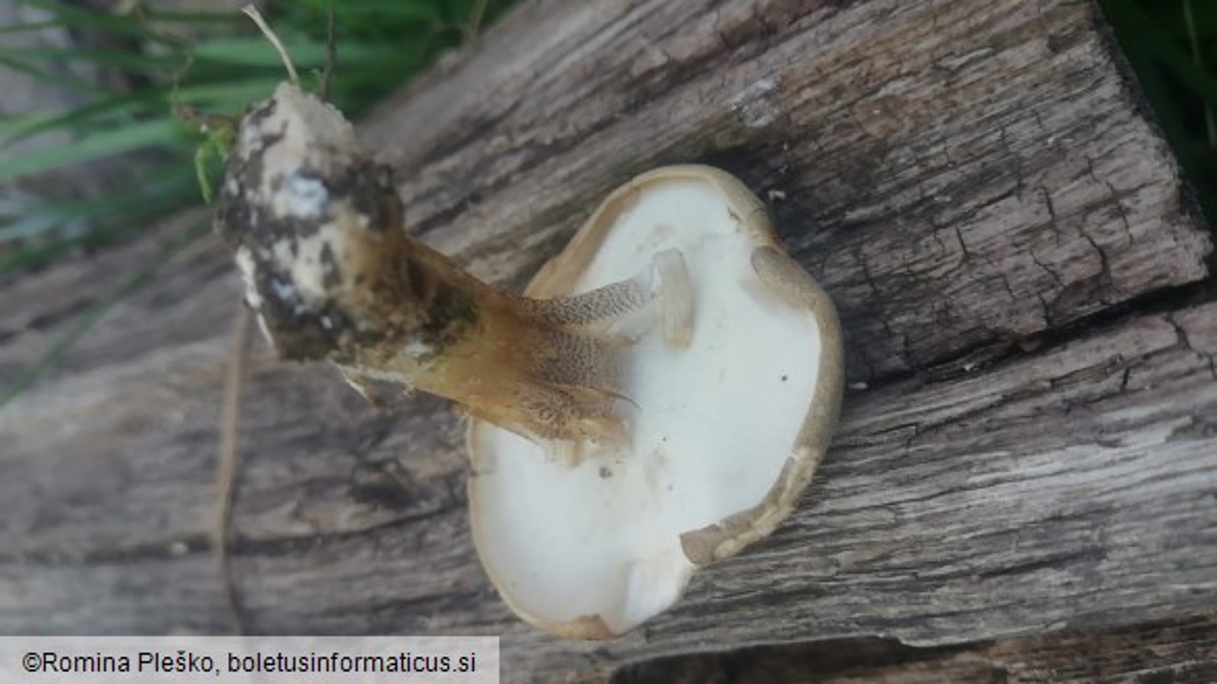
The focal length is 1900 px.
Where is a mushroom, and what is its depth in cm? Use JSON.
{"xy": [566, 364], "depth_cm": 36.4}
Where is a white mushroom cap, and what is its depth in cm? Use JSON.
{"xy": [677, 421], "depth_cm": 36.7}
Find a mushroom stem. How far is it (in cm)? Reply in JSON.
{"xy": [421, 294], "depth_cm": 32.9}
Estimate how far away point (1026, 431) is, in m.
0.35
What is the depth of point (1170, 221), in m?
0.34
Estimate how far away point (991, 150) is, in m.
0.36
